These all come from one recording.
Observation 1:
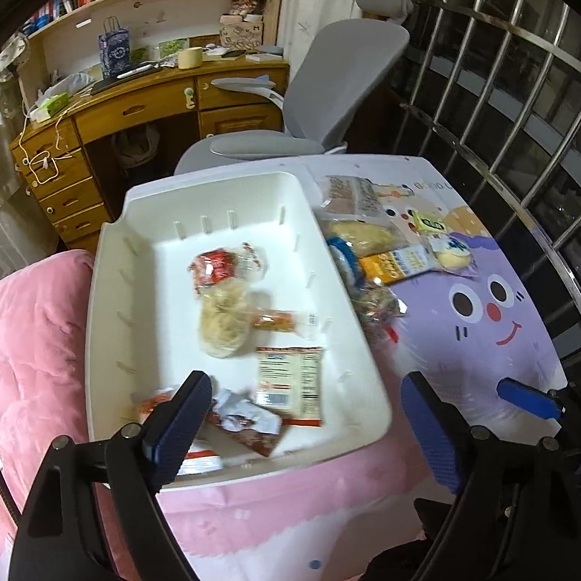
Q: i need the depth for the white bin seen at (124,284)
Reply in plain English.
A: Maybe 295 millimeters.
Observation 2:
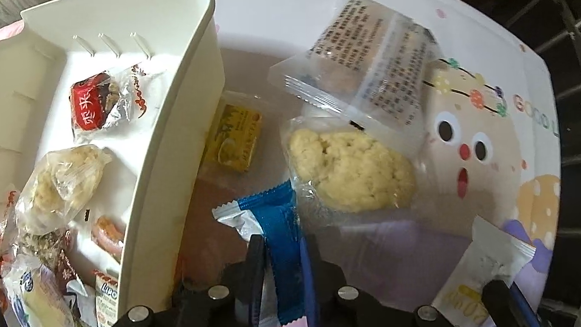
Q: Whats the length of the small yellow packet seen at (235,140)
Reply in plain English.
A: Probably 42 millimeters.
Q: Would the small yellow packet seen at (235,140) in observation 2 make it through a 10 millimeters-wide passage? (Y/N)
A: N.
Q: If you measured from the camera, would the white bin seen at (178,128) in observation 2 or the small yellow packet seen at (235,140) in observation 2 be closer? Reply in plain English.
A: The white bin.
